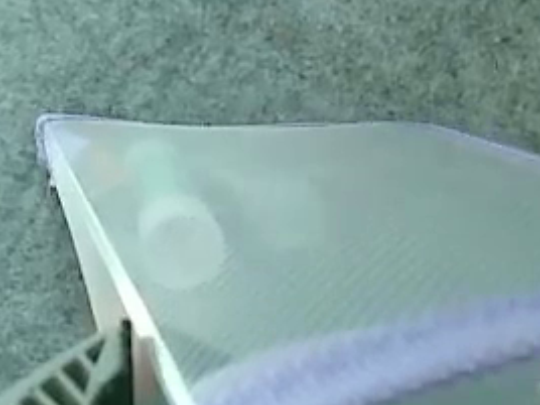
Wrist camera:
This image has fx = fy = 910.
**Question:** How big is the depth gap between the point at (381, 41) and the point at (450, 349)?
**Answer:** Around 22.4 cm

